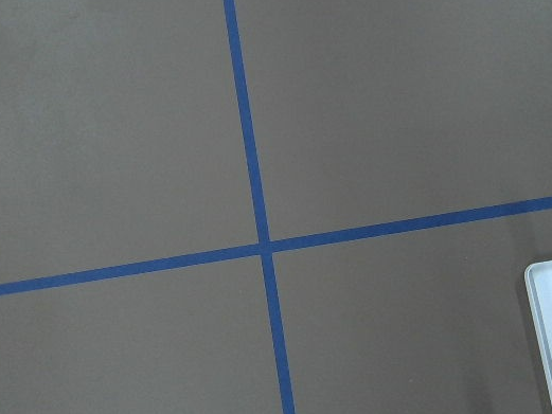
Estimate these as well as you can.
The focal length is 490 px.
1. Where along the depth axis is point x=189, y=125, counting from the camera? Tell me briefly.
Point x=189, y=125 has a depth from the camera of 452 millimeters.
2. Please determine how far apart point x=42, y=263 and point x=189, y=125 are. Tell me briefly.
The distance separating point x=42, y=263 and point x=189, y=125 is roughly 183 millimeters.
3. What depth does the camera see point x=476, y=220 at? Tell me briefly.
In camera coordinates, point x=476, y=220 has a depth of 413 millimeters.
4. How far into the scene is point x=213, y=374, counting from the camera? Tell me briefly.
Point x=213, y=374 sits 426 millimeters from the camera.
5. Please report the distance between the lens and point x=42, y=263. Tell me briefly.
The range from the camera to point x=42, y=263 is 455 millimeters.
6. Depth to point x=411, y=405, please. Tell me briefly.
The distance between the lens and point x=411, y=405 is 404 millimeters.
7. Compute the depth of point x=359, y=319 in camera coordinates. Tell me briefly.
Point x=359, y=319 lies at roughly 417 millimeters from the camera.
